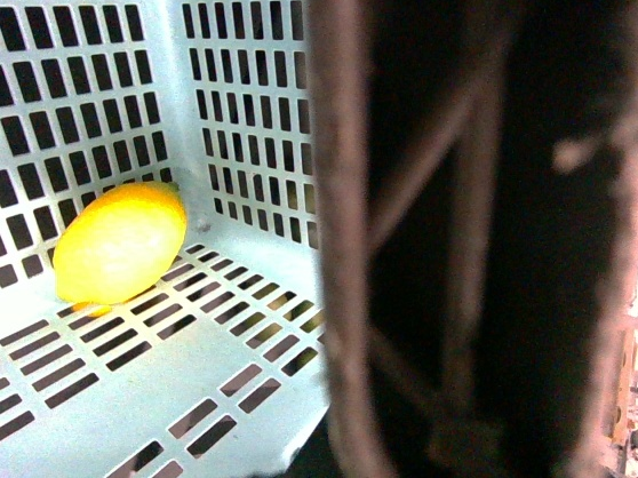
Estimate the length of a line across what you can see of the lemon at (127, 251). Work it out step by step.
True span ≈ 6.0 cm
Endpoints: (85, 209), (156, 280)
Apparent span = √((156 − 85)² + (280 − 209)²) = 100 px
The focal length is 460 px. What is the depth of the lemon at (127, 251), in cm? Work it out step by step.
Distance = focal length × true span ÷ apparent span = 460 × 6.0 ÷ 100 = 27.6 cm
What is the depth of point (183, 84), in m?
0.310
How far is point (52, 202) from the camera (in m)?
0.271
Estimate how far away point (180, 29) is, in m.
0.294
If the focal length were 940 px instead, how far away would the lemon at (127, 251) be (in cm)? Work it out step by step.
Distance = focal length × true span ÷ apparent span = 940 × 6.0 ÷ 100 = 56.4 cm
